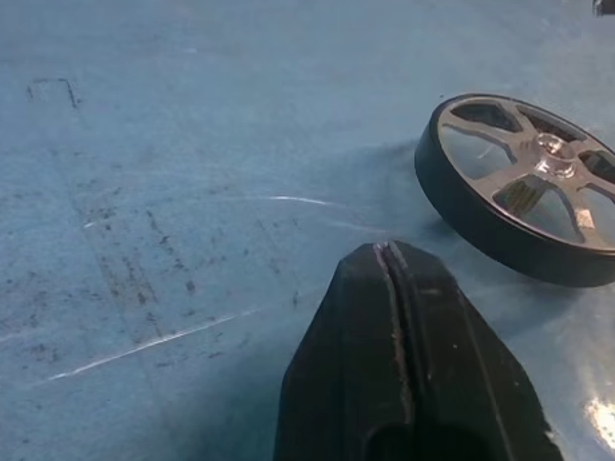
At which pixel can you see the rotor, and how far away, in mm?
(538, 190), 171 mm

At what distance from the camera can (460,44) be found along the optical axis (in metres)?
0.302

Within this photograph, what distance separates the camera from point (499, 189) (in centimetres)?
15.9

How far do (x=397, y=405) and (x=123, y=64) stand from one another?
0.560 ft

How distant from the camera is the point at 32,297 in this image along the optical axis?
11.8 centimetres

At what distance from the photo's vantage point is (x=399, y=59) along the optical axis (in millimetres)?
262

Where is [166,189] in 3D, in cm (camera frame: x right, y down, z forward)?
(-4.0, -1.2, 15.2)

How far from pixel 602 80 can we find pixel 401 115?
19.5cm

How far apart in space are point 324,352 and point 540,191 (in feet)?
0.429

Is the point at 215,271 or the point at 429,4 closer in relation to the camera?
the point at 215,271

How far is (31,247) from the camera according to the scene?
0.127 meters

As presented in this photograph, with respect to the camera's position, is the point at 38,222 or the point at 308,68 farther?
the point at 308,68

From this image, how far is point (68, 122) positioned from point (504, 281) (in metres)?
0.145

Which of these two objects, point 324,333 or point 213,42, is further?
point 213,42

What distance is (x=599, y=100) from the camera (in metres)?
0.306

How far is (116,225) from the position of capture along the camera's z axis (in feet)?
0.454

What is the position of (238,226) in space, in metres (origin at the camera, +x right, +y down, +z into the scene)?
(-0.019, -0.001, 0.150)

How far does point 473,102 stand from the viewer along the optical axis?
18.7 cm
